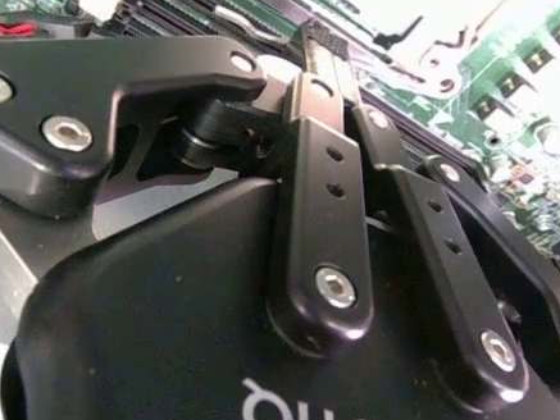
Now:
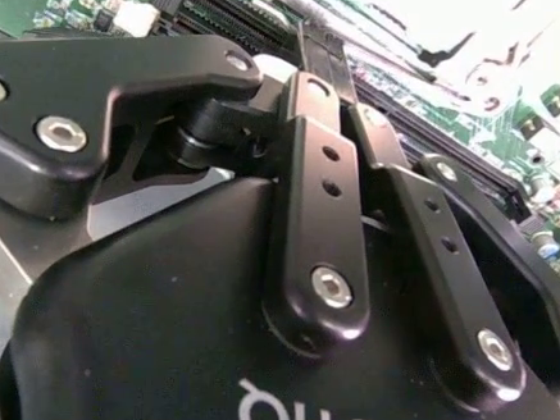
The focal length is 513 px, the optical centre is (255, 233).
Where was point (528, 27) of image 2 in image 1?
[475, 12]
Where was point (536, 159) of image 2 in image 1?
[493, 140]
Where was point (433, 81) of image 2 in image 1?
[389, 63]
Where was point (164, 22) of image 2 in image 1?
[127, 5]
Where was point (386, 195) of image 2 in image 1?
on the gripper
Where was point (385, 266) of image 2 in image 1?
on the gripper
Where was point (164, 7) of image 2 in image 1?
out of view
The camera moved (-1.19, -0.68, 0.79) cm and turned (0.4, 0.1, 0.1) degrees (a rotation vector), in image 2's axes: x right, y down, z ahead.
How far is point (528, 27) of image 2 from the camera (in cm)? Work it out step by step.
In image 1: (475, 12)
Lens distortion: small
Without the rotation = (475, 12) rotated by (-0.4, -0.1, -0.1) degrees = (473, 16)
Disparity in x = 473 - 528 = -55 px
Pixels from centre = 473 - 255 = 218 px
Depth = (focal length × move right - pixels from centre × move ahead) / disparity = (513 × (-1.19) - 218 × 0.79) / (-55) = (-610.47 - 172.22) / (-55) = -782.69 / (-55) = 14.2 cm
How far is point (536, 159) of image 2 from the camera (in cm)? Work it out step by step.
In image 1: (493, 140)
Lens distortion: small
Without the rotation = (493, 140) rotated by (-0.4, -0.1, -0.1) degrees = (491, 143)
Disparity in x = 491 - 536 = -45 px
Pixels from centre = 491 - 255 = 236 px
Depth = (focal length × move right - pixels from centre × move ahead) / disparity = (513 × (-1.19) - 236 × 0.79) / (-45) = (-610.47 - 186.44) / (-45) = -796.91 / (-45) = 17.7 cm
